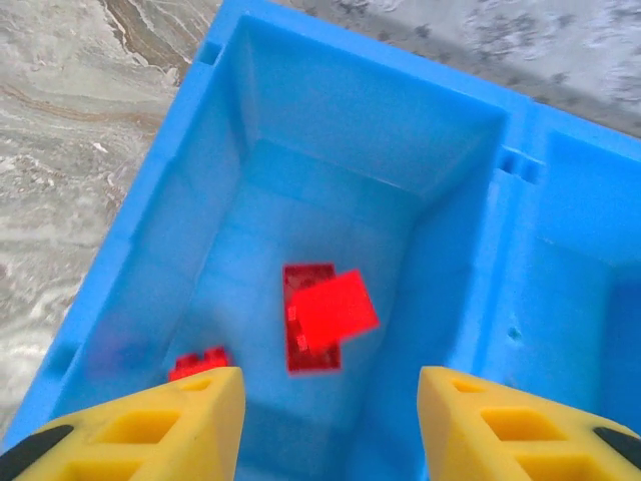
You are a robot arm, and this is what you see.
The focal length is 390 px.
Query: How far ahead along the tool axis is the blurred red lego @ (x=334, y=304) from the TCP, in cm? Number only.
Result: 10.4
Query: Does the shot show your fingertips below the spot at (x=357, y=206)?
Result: yes
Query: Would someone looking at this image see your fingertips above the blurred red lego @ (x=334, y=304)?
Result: no
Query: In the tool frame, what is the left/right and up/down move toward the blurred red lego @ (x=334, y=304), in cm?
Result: 0.2 to the right, then 4.7 down
